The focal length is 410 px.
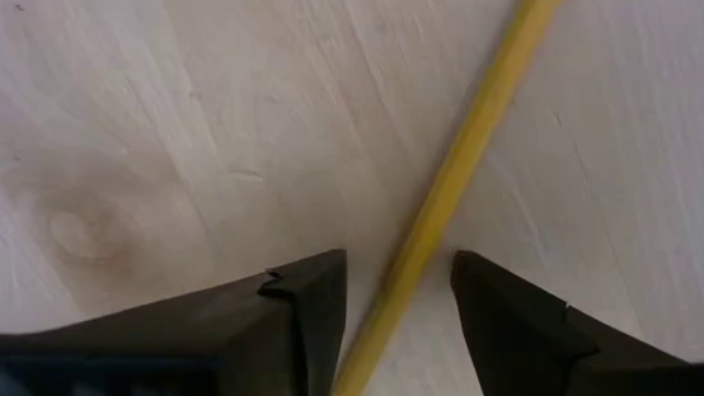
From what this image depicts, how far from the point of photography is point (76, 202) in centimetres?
10.2

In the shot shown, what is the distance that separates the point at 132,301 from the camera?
0.107m

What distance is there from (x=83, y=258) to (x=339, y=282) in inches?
2.65

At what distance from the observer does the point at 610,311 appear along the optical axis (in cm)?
10.3

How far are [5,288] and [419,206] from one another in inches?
4.35

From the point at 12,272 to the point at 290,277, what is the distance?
0.270 feet

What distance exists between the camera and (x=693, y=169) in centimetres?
9.5

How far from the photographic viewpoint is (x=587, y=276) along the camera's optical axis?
0.101 meters

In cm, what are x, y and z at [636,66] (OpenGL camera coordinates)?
(6.3, 2.9, -9.1)

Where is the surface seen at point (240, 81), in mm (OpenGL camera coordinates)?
(-26, 27, -95)

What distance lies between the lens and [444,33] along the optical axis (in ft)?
0.299

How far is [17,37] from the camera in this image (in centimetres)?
9.5

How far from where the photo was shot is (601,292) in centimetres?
10.2

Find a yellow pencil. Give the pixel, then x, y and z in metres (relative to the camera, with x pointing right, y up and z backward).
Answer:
(475, 131), at (0.028, 0.015, -0.093)

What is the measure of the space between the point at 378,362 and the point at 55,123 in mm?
99
